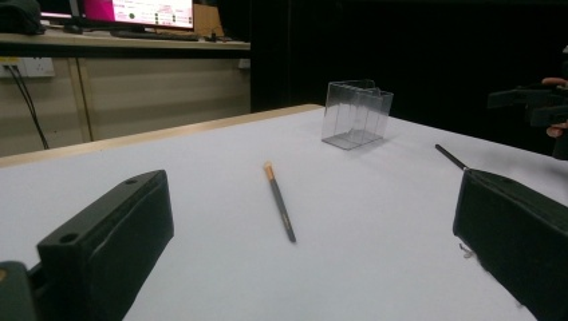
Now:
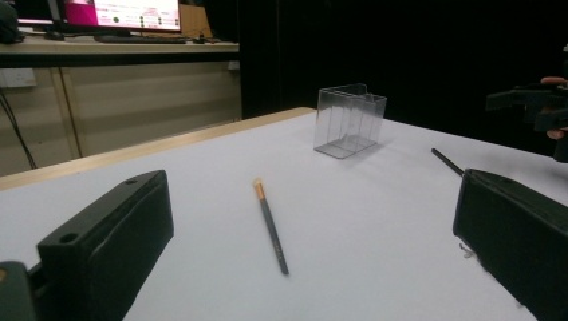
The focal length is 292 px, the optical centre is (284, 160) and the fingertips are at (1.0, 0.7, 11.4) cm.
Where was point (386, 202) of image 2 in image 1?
[389, 189]
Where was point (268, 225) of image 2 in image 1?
[277, 201]
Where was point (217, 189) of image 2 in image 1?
[228, 170]
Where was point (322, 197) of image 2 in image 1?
[328, 181]
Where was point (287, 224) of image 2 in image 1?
[295, 202]
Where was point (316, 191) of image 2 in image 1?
[323, 177]
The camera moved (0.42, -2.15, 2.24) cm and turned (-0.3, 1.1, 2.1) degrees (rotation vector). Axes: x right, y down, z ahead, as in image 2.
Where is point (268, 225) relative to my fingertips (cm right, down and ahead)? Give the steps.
Same point in image 1: (277, 201)
Lens distortion: small
Corrected for the turn = (277, 201) rotated by (0.3, -1.1, -2.1) degrees = (273, 200)
Shift in y = 200 - 225 = -25 px
Pixels from centre = 200 - 160 = 40 px
Depth = (focal length * move down - pixels from centre * move ahead) / shift = (292 * (-2.15) - 40 * 2.24) / (-25) = (-627.8 - 89.6) / (-25) = -717.4 / (-25) = 28.7 cm
Right of the camera = (x - centre x) * depth / focal length = (268 - 284) * 28.7 / 292 = -1.6 cm
Down from the camera = (y - centre y) * depth / focal length = (225 - 160) * 28.7 / 292 = 6.4 cm
Offset = (right, down, depth) - fingertips = (-1.6, 6.4, 28.7) - (1.0, 0.7, 11.4) = (-2.6, 5.7, 17.3) cm
Would closing now pinch that exact spot? no
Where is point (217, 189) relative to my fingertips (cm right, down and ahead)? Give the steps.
Same point in image 1: (228, 170)
Lens distortion: small
Corrected for the turn = (228, 170) rotated by (0.3, -1.1, -2.1) degrees = (223, 171)
Shift in y = 171 - 189 = -18 px
Pixels from centre = 171 - 160 = 11 px
Depth = (focal length * move down - pixels from centre * move ahead) / shift = (292 * (-2.15) - 11 * 2.24) / (-18) = (-627.8 - 24.64) / (-18) = -652.44 / (-18) = 36.2 cm
Right of the camera = (x - centre x) * depth / focal length = (217 - 284) * 36.2 / 292 = -8.3 cm
Down from the camera = (y - centre y) * depth / focal length = (189 - 160) * 36.2 / 292 = 3.6 cm
Offset = (right, down, depth) - fingertips = (-8.3, 3.6, 36.2) - (1.0, 0.7, 11.4) = (-9.3, 2.9, 24.8) cm
Would closing now pinch that exact spot? no
